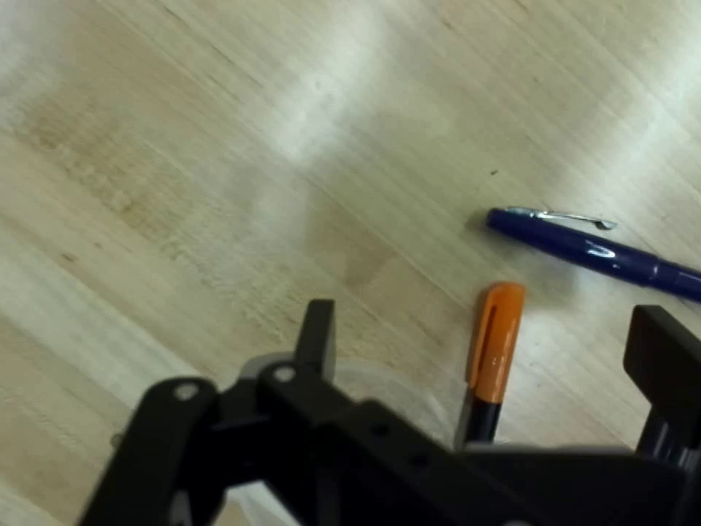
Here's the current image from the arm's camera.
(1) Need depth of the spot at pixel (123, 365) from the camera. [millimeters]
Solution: Roughly 197 mm.
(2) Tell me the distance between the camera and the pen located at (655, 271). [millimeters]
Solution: Roughly 174 mm.
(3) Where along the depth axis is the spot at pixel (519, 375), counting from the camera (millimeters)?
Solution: Roughly 192 mm.
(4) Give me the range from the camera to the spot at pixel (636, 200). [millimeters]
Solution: Roughly 181 mm.
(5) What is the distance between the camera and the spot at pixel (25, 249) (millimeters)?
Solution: Roughly 193 mm.
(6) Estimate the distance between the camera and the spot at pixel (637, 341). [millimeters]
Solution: Roughly 150 mm.
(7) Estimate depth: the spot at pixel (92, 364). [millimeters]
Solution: Roughly 198 mm.
